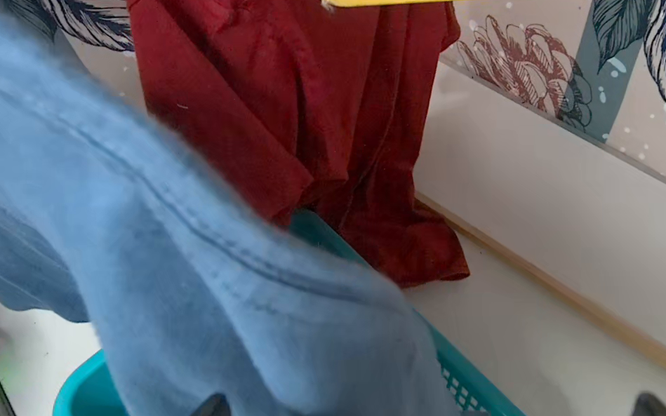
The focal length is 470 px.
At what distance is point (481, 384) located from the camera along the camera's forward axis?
1.311 ft

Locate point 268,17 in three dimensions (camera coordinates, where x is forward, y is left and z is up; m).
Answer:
(0.325, 0.042, 0.122)

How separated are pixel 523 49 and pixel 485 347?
17.63 inches

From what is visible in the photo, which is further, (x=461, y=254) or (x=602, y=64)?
(x=602, y=64)

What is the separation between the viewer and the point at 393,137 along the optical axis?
0.644 meters

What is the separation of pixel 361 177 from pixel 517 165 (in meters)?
0.227

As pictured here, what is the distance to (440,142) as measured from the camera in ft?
2.291

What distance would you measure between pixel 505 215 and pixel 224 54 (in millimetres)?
427

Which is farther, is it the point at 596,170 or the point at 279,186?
the point at 596,170

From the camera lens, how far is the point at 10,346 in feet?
2.089

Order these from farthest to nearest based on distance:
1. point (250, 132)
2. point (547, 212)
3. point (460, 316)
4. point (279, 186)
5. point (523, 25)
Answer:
point (523, 25) → point (547, 212) → point (460, 316) → point (279, 186) → point (250, 132)

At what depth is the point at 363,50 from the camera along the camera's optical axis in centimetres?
49.4

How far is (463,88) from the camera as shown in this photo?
29.87 inches

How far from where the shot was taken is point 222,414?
0.359 ft

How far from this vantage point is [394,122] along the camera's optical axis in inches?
24.97

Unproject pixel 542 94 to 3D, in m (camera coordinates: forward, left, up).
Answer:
(0.719, -0.349, 0.175)

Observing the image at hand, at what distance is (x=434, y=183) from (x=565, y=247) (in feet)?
0.634

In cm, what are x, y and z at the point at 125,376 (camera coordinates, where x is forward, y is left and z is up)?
(14.8, 5.4, -4.1)

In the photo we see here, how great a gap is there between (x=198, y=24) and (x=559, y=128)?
56.9 cm

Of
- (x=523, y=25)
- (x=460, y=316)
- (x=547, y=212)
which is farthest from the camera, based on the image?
(x=523, y=25)

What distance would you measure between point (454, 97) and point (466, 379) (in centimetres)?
46.6

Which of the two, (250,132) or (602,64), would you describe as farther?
(602,64)

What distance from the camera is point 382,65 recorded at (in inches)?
22.08
